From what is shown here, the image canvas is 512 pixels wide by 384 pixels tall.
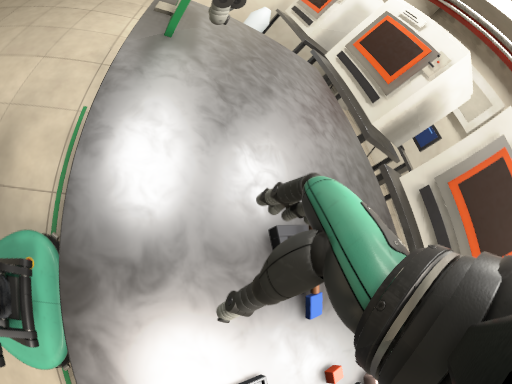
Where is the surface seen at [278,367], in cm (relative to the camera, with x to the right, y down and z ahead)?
(3.5, 27.1, 25.2)

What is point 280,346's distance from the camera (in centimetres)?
27.3

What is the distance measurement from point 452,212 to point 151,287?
4.819 ft

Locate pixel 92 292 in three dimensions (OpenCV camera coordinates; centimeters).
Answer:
(-18.2, 11.2, 17.1)

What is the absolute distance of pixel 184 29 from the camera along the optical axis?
519 millimetres

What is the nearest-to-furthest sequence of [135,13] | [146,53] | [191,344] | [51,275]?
[191,344]
[146,53]
[51,275]
[135,13]

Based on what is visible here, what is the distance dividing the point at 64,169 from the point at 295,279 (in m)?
1.322

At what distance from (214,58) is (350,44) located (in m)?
1.736

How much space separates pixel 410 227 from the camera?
1.095 m

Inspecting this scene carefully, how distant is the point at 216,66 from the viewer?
511 mm

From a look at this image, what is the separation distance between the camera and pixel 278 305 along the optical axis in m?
0.308

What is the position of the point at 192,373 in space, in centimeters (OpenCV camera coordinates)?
(-7.8, 22.3, 18.8)

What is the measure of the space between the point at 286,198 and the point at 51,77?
6.360ft

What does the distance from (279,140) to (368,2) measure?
2590mm

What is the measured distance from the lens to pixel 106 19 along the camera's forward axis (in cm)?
145.1

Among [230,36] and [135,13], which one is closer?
[230,36]

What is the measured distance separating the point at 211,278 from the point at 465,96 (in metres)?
2.335

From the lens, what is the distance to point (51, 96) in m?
0.890

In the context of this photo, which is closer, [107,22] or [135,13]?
[107,22]

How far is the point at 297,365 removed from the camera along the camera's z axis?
269 mm

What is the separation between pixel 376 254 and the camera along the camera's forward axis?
7.1 cm

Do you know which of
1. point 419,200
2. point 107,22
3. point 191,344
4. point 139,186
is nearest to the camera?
point 191,344

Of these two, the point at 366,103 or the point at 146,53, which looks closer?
the point at 146,53
